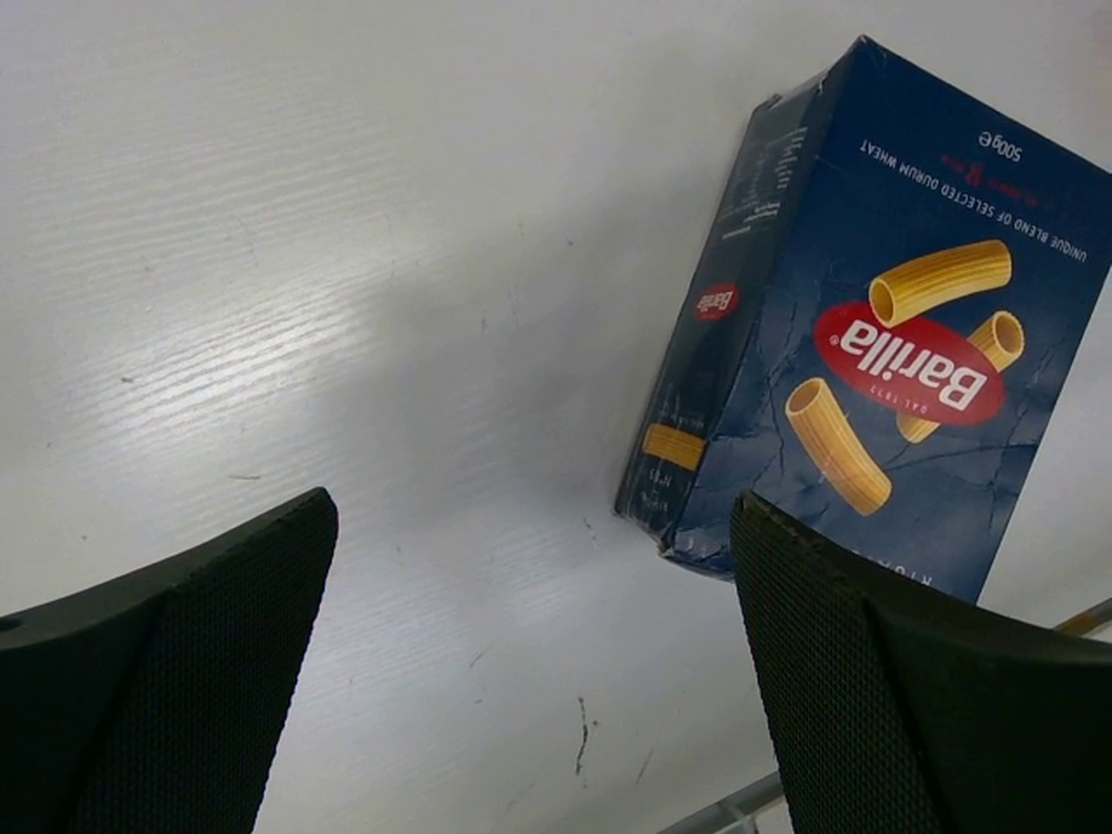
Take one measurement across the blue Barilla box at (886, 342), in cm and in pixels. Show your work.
Actual size ≈ 15.2 cm
Opposite edges: (696, 273), (1053, 404)
Apparent size = √((1053 - 696)² + (404 - 273)²) = 380 px
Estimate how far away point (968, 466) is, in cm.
26.9
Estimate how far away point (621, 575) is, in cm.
31.9
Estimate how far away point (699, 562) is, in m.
0.249
